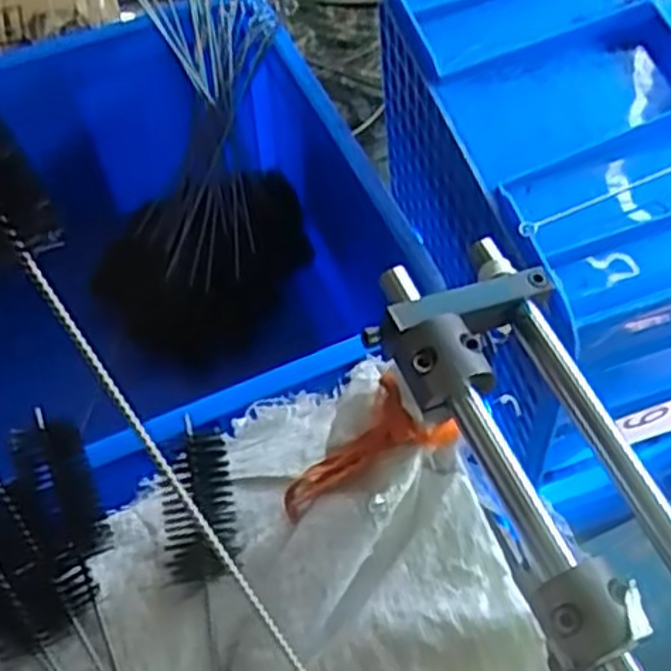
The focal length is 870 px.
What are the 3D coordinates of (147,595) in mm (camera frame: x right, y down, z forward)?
(-93, 129, 440)

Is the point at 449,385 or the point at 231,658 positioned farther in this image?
the point at 231,658

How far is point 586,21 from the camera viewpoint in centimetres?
72.0

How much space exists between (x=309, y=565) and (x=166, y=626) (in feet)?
0.25

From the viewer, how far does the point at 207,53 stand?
32.58 inches

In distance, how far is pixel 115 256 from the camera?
906 mm

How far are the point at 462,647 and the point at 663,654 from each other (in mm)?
120

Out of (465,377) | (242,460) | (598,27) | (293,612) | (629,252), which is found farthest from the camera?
(598,27)

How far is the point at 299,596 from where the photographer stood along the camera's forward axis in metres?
0.43

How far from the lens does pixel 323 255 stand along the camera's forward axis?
966 mm

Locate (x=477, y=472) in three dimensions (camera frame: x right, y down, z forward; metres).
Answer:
(0.073, 0.070, 0.446)

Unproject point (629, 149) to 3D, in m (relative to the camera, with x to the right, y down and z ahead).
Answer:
(0.225, -0.142, 0.650)

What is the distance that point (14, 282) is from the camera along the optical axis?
2.900ft

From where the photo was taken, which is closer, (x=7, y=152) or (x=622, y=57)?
(x=7, y=152)

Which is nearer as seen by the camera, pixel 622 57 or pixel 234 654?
pixel 234 654

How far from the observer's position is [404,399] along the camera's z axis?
17.46 inches

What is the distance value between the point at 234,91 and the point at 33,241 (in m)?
0.60

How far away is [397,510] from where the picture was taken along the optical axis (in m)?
0.44

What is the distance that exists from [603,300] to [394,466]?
24.0cm

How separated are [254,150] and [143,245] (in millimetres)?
156

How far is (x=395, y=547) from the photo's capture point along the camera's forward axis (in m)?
0.44

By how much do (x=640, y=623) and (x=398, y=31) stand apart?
59.2cm

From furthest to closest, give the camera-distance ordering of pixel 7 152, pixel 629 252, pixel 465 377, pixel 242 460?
pixel 629 252 → pixel 242 460 → pixel 465 377 → pixel 7 152
